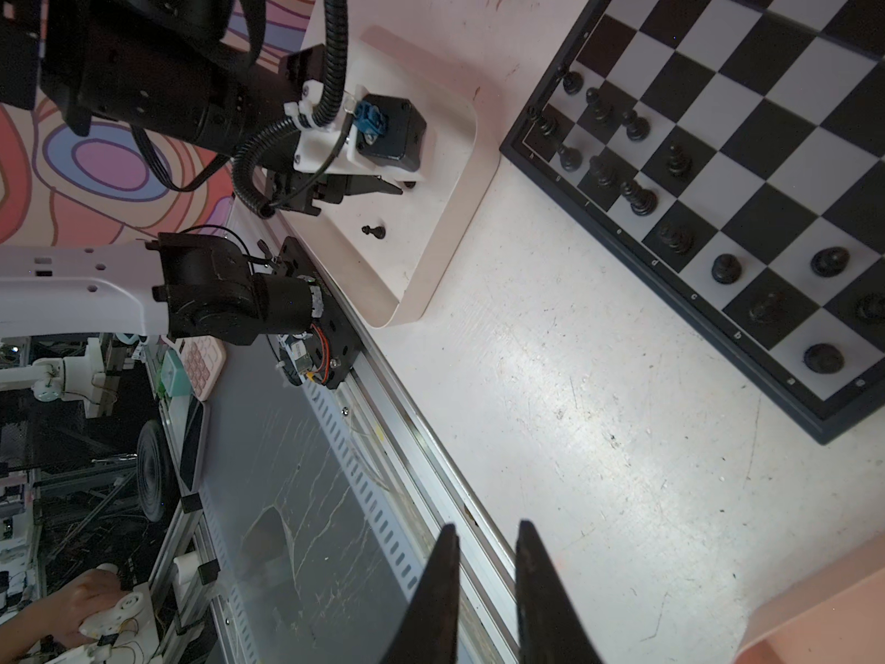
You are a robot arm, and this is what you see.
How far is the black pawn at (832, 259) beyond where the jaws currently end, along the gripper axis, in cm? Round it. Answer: Around 9 centimetres forward.
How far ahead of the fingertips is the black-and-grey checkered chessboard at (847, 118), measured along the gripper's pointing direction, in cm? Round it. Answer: Approximately 12 centimetres.
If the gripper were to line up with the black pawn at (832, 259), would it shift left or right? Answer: Right, I think.
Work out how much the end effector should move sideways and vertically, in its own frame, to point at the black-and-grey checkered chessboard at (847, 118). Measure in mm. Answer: Shift 163 millimetres right and 92 millimetres up.
